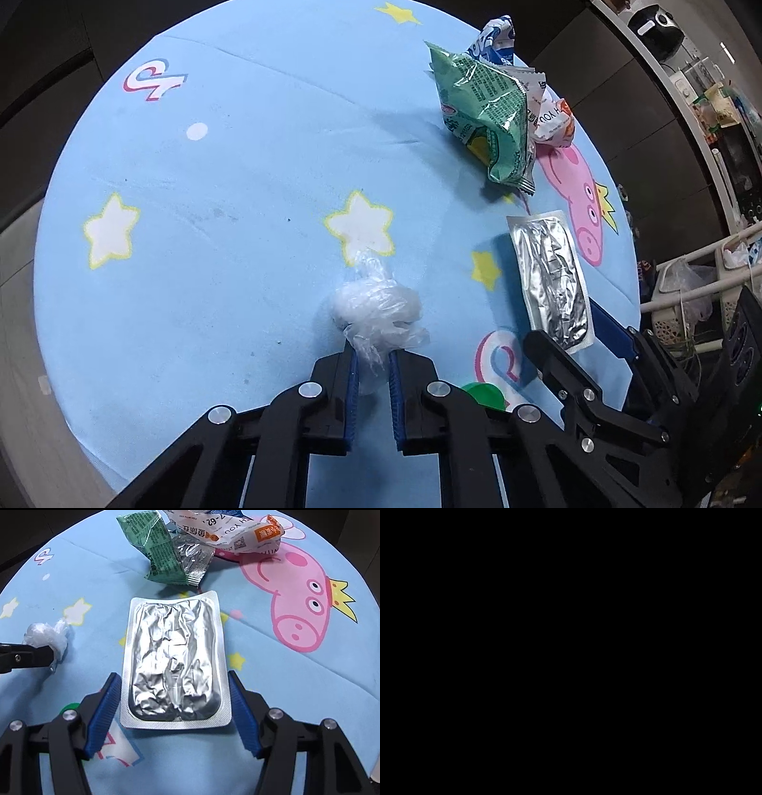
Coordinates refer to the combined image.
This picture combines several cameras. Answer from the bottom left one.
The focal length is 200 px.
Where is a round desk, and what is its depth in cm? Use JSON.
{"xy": [285, 700], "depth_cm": 11.8}
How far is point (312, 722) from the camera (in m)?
0.104
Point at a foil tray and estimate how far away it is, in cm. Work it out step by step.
Position in the image: (175, 661)
Opposite edges: (123, 667), (225, 657)
Apparent size = √((225 - 123)² + (667 - 657)²) = 102 px
Physical size ≈ 6.5 cm
Distance from the camera = focal length · physical size / apparent size = 200 · 6.5 / 102 = 12.7 cm
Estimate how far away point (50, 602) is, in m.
0.208
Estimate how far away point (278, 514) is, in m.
0.271
